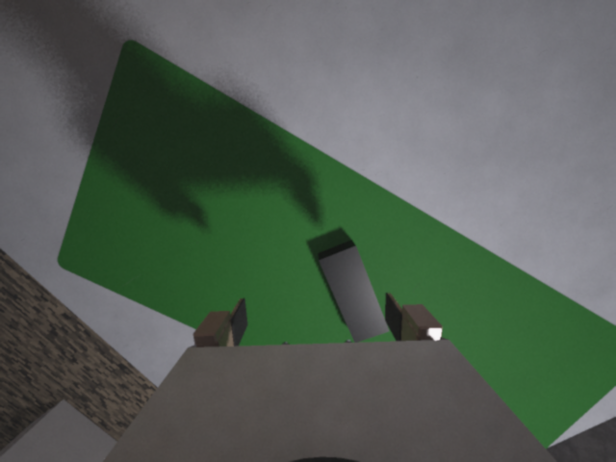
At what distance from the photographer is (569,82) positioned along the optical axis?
218 mm

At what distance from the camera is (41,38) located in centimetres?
21.1

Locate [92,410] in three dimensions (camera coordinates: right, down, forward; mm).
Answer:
(-1122, 937, 1185)

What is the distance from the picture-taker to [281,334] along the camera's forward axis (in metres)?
0.29

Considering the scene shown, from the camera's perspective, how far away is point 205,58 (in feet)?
0.70

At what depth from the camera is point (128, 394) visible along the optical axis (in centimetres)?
115.8

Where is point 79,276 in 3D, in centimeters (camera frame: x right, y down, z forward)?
(-27.1, 5.4, 26.9)

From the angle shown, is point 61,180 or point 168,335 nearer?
point 61,180

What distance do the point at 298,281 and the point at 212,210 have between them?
0.13m

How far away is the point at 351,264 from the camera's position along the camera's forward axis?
0.783 ft

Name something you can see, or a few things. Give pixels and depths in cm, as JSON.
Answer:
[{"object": "block", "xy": [352, 291], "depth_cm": 24.6}]

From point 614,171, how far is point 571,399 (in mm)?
303

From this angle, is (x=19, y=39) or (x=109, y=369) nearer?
(x=19, y=39)

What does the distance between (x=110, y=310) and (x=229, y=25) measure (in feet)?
1.12

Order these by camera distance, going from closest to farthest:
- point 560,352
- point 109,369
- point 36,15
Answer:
1. point 36,15
2. point 560,352
3. point 109,369

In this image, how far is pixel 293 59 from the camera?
0.21 meters

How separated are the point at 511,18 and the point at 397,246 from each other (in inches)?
9.11

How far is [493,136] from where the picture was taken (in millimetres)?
229
